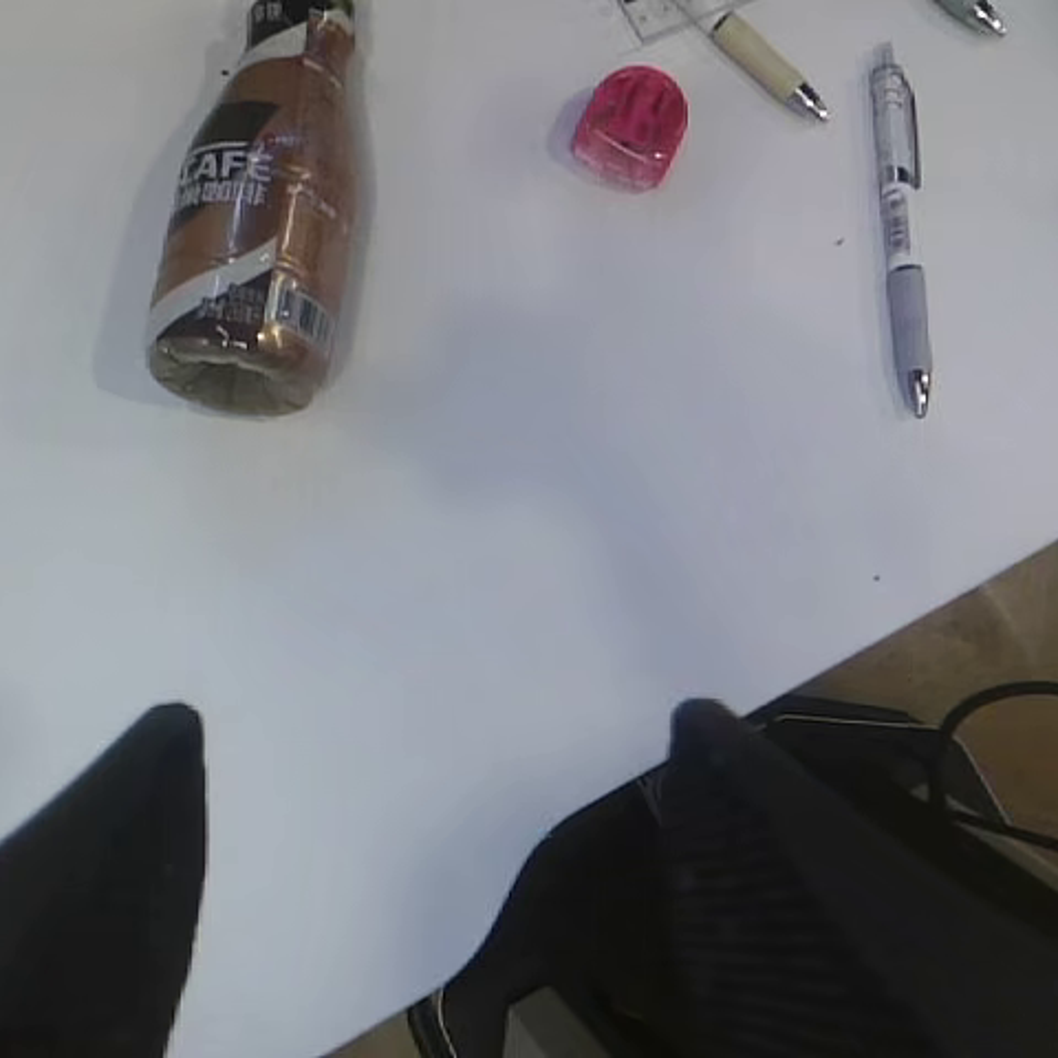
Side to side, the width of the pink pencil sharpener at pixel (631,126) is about 3.6 centimeters.
